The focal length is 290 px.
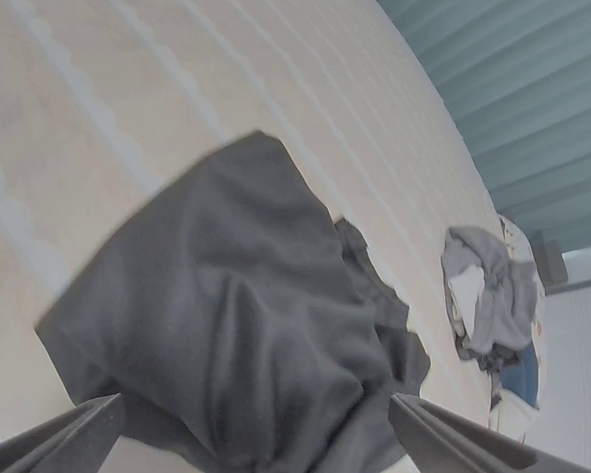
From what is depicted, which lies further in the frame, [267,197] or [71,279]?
[267,197]

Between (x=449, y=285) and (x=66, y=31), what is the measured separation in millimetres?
535

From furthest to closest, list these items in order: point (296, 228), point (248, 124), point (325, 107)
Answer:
point (325, 107) → point (248, 124) → point (296, 228)

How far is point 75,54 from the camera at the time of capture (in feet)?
0.467

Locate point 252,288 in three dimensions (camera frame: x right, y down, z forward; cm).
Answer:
(-2.3, 2.8, 15.7)

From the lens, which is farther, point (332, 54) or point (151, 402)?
point (332, 54)

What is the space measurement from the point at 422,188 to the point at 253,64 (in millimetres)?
346

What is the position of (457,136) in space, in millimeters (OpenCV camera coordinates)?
(601, -370, 995)

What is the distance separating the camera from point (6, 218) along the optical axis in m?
0.097

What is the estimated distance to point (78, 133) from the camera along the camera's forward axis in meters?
0.135

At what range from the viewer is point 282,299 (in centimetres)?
17.4

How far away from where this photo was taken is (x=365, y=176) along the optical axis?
1.140 feet

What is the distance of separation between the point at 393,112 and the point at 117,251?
0.526m

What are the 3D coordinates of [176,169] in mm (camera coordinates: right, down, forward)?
(-76, -44, 175)

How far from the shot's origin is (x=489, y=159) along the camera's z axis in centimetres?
135.9

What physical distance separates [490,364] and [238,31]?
705mm

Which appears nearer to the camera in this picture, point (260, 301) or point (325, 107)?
point (260, 301)

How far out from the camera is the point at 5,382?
0.077 m

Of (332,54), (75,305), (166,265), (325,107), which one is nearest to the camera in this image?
(75,305)

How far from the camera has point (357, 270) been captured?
25.5 centimetres

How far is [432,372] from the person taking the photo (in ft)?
1.138

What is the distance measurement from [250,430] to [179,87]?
9.17 inches

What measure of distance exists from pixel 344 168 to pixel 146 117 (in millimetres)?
213
